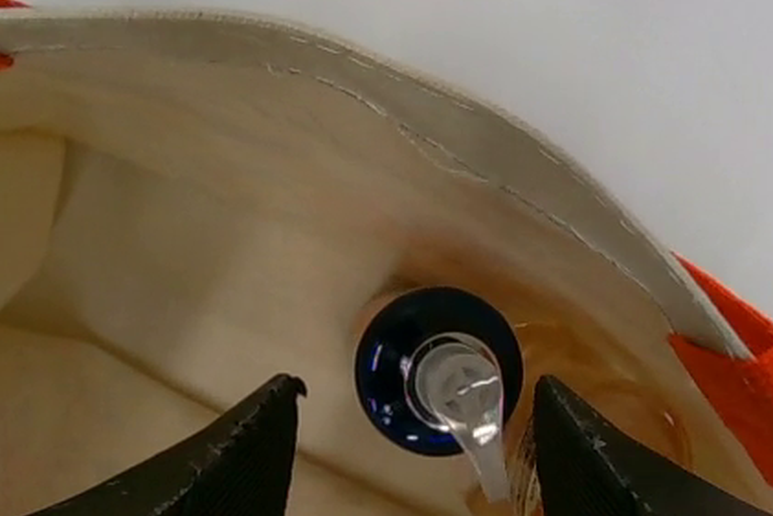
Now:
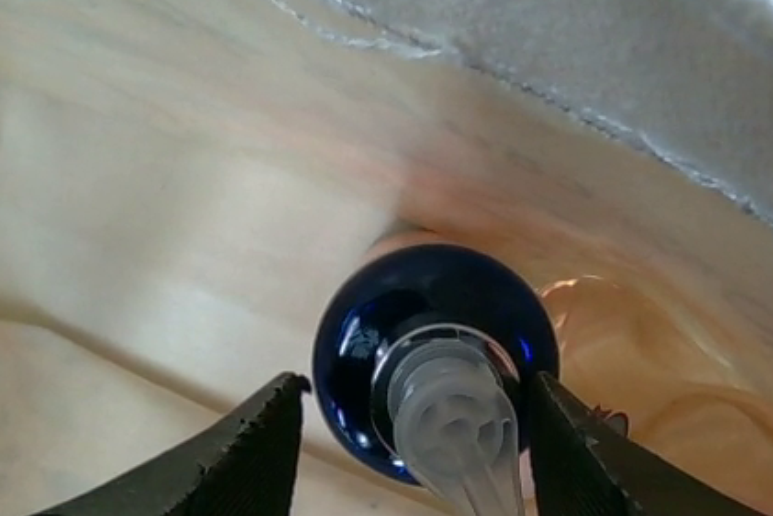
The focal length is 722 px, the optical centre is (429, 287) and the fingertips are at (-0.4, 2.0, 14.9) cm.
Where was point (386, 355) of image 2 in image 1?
[411, 360]
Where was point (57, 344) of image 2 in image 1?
[108, 362]
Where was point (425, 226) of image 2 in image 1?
[415, 281]
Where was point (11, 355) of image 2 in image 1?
[71, 368]
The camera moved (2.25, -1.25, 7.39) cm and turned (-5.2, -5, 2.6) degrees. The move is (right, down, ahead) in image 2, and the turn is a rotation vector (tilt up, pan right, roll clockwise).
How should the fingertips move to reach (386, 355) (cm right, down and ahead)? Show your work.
In image 1: (411, 360)
Lens distortion: small
With the camera's turn undone = (411, 360) rotated by (5.2, 5, -2.6) degrees = (476, 294)
Disparity in x = 476 - 386 = 90 px
Pixels from centre = 476 - 429 = 47 px
Depth = (focal length * move right - pixels from centre * move ahead) / disparity = (722 * 2.25 - 47 * 7.39) / 90 = (1624.5 - 347.33) / 90 = 1277.17 / 90 = 14.2 cm
Right of the camera = (x - centre x) * depth / focal length = (386 - 429) * 14.2 / 722 = -0.8 cm
Down from the camera = (y - centre y) * depth / focal length = (355 - 287) * 14.2 / 722 = 1.3 cm
From the fingertips = (right, down, depth) - fingertips = (-0.8, 1.3, 14.2) - (-0.4, 2.0, 14.9) = (-0.4, -0.7, -0.7) cm
Would the fingertips close on that exact spot? maybe
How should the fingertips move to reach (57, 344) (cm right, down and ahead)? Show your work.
In image 1: (108, 362)
Lens distortion: small
With the camera's turn undone = (108, 362) rotated by (5.2, 5, -2.6) degrees = (185, 307)
Disparity in x = 185 - 57 = 128 px
Pixels from centre = 185 - 429 = -244 px
Depth = (focal length * move right - pixels from centre * move ahead) / disparity = (722 * 2.25 - (-244) * 7.39) / 128 = (1624.5 - (-1803.16)) / 128 = 3427.66 / 128 = 26.8 cm
Right of the camera = (x - centre x) * depth / focal length = (57 - 429) * 26.8 / 722 = -13.8 cm
Down from the camera = (y - centre y) * depth / focal length = (344 - 287) * 26.8 / 722 = 2.1 cm
From the fingertips = (right, down, depth) - fingertips = (-13.8, 2.1, 26.8) - (-0.4, 2.0, 14.9) = (-13.4, 0.1, 11.9) cm
Would the fingertips close on that exact spot? no
